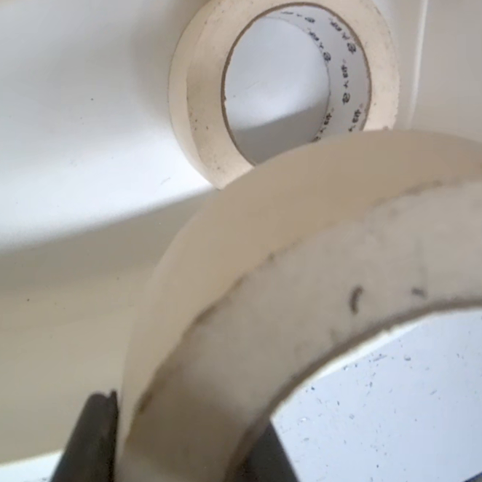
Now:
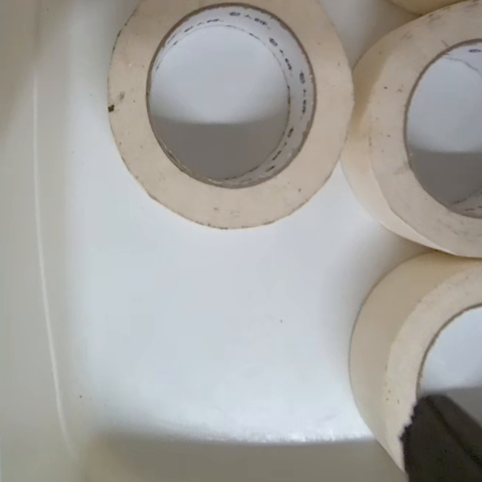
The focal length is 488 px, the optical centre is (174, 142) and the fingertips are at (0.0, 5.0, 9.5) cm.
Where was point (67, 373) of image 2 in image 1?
out of view
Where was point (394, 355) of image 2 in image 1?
[192, 83]
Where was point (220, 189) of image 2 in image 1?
out of view
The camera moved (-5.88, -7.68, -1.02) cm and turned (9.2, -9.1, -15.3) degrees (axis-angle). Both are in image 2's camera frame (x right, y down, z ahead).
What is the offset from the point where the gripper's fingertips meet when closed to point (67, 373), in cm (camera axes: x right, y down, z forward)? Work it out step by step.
In image 1: out of view, so can't triangulate
Depth by eye ~ 24.6 cm
Right of the camera ~ -5.4 cm
Down from the camera ~ 10.9 cm
Offset = (right, down, depth) - fingertips = (-5.4, 10.9, 24.6) - (0.0, 5.0, 9.5) = (-5.4, 5.9, 15.1) cm
Is that point where the fingertips would close? no
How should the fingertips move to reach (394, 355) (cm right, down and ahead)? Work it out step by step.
In image 1: (192, 83)
Lens distortion: small, but non-square pixels can throw off triangulation
Depth by eye ~ 23.3 cm
Right of the camera ~ 10.5 cm
Down from the camera ~ 9.5 cm
Offset = (right, down, depth) - fingertips = (10.5, 9.5, 23.3) - (0.0, 5.0, 9.5) = (10.5, 4.5, 13.8) cm
Is that point where the fingertips would close? no
